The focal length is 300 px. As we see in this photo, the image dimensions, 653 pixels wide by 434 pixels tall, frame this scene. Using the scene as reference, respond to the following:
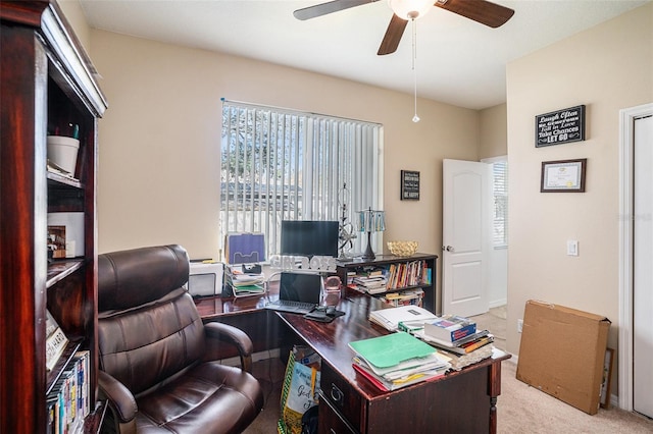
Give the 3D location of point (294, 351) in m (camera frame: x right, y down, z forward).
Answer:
(-0.22, 0.91, 2.05)

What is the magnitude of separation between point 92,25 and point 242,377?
274cm

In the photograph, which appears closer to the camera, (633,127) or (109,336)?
(109,336)

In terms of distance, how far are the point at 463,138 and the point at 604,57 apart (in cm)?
189

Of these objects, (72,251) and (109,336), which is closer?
(72,251)

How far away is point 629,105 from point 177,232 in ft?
11.7

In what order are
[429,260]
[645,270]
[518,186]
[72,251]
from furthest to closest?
1. [429,260]
2. [518,186]
3. [645,270]
4. [72,251]

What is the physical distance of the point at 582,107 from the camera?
2.39 metres

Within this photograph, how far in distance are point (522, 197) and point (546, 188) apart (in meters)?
0.21

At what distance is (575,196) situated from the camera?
2.45 meters

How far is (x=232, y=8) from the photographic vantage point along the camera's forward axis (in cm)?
211

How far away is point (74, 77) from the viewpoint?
0.85 metres

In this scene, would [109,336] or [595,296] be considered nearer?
[109,336]

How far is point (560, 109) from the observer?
2.54m

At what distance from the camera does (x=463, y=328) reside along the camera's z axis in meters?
1.44

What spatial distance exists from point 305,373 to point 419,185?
2693 millimetres

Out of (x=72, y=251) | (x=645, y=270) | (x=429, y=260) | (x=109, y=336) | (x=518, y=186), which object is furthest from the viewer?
(x=429, y=260)

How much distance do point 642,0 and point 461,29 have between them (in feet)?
3.67

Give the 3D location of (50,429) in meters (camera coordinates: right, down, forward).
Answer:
(-0.69, 0.53, 0.76)

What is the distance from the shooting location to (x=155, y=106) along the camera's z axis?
252 centimetres

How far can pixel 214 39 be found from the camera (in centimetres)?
250

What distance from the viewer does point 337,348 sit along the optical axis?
1.46 meters

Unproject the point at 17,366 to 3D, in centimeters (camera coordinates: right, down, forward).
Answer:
(-62, 30, 62)
